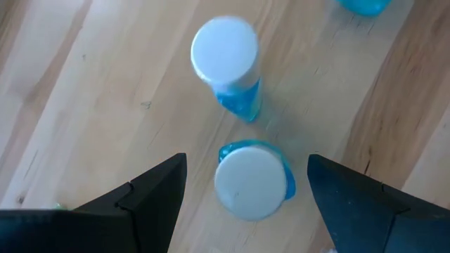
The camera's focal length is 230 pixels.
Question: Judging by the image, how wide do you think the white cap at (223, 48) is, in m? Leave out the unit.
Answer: 0.023

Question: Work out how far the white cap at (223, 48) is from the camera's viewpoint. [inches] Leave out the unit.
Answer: 3.1

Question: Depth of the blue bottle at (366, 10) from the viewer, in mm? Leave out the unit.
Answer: 146

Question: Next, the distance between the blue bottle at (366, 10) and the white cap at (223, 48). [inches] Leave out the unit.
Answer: 4.9

